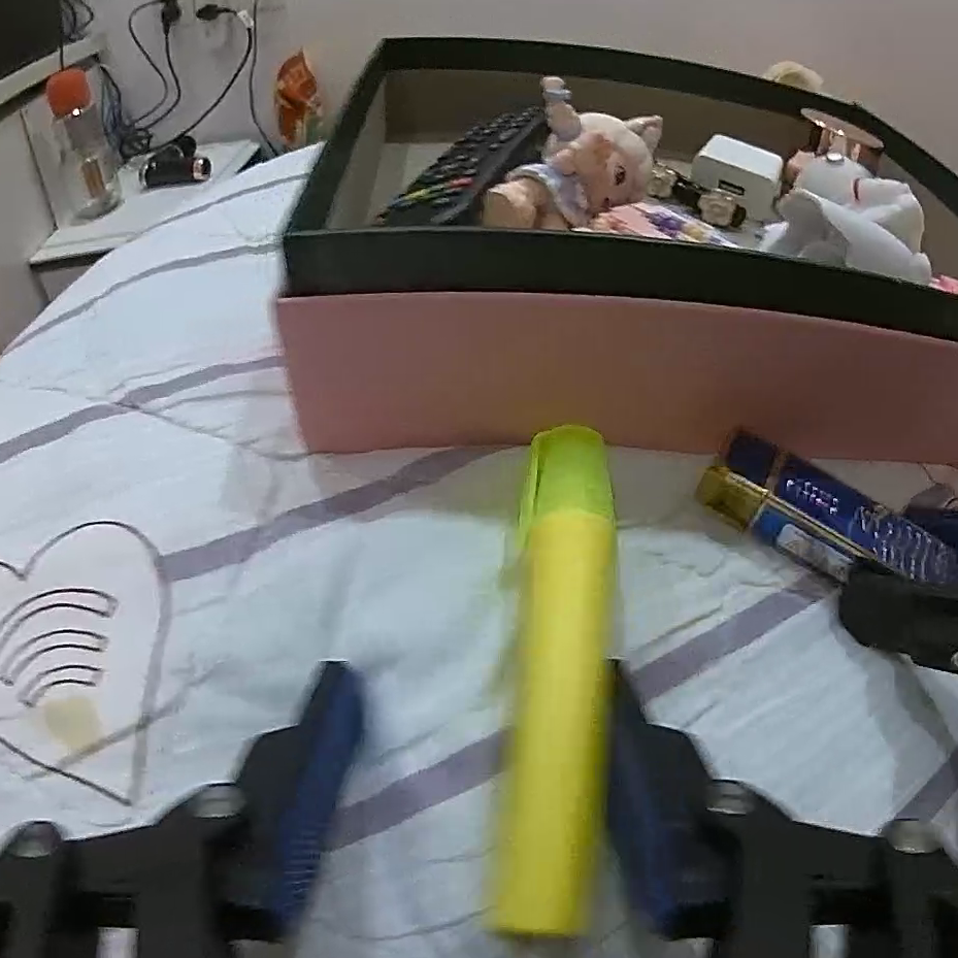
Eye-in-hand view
<question>What is the distance between the camera and the black remote at (443, 195)? Roughly is fine. Tell me briefly.</question>
<answer>Around 195 mm.</answer>
<question>gripper aperture needed for the yellow highlighter at (553, 791)? Roughly is fine. Tell me briefly.</question>
<answer>The yellow highlighter at (553, 791): about 16 mm.</answer>
<question>How far are the black remote at (443, 195) and the yellow highlighter at (553, 791) from each other? Roughly is fine. Answer in a sentence.</question>
<answer>I get 183 mm.</answer>
<question>Please report the distance between the lens and the yellow highlighter at (553, 791). Roughly is fine. Answer in a sentence.</question>
<answer>Its depth is about 96 mm.</answer>
